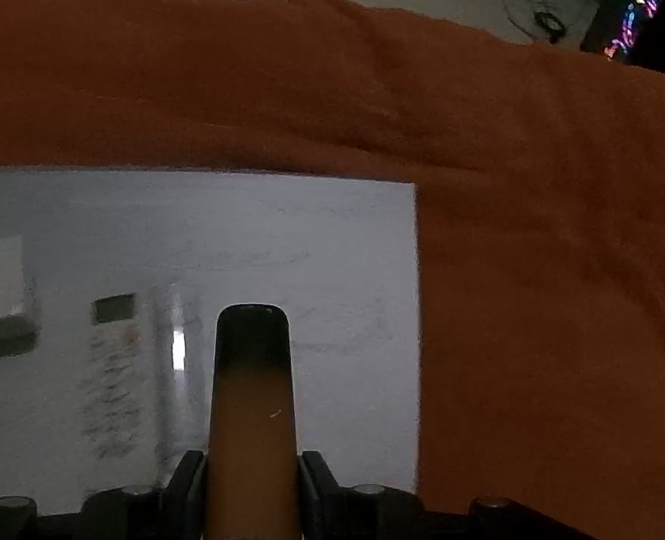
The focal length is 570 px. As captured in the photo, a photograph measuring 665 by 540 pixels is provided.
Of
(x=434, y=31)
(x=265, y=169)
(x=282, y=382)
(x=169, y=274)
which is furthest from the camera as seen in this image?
(x=434, y=31)

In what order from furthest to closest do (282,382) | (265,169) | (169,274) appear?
(265,169), (169,274), (282,382)

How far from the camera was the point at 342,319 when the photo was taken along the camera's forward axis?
1.163 feet

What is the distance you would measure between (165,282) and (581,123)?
398 millimetres

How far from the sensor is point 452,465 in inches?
13.41

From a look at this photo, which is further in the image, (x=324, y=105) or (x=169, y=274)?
(x=324, y=105)

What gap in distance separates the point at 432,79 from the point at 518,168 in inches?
4.39

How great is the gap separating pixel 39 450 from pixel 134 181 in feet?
0.664

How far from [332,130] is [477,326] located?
0.193m

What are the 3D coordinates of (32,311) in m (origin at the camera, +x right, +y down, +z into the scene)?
(-0.192, 0.024, 0.330)

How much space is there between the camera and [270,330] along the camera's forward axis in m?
0.155

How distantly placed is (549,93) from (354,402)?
0.361 metres

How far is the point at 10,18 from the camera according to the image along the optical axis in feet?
1.623

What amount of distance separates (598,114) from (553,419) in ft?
1.007

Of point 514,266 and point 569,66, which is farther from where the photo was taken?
point 569,66

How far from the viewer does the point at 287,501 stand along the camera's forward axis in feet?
0.390

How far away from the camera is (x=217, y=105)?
17.94 inches

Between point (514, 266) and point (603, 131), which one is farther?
point (603, 131)

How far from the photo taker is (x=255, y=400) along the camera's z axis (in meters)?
0.137

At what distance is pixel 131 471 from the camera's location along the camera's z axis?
0.280 m

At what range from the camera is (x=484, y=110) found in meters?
0.482

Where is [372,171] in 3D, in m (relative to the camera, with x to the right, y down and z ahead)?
(0.032, -0.077, 0.441)

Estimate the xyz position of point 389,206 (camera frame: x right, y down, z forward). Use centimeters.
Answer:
(4.0, -4.5, 39.7)
